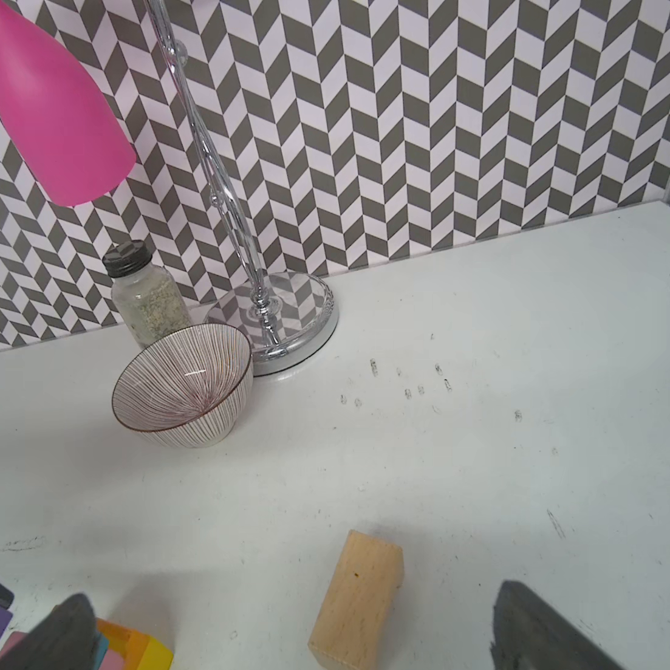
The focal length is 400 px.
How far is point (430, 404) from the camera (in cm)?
31.0
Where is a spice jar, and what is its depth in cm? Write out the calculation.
Location: (148, 296)
Edges: (114, 303), (170, 275)
Span in the image = √((170 − 114)² + (303 − 275)²) = 63 px
True span ≈ 5.7 cm
Distance = focal length × true span / span in the image = 400 × 5.7 / 63 = 36.2 cm
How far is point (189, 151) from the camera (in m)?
0.429
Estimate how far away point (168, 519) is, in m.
0.294
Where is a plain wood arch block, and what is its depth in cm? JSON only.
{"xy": [356, 611], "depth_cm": 19.5}
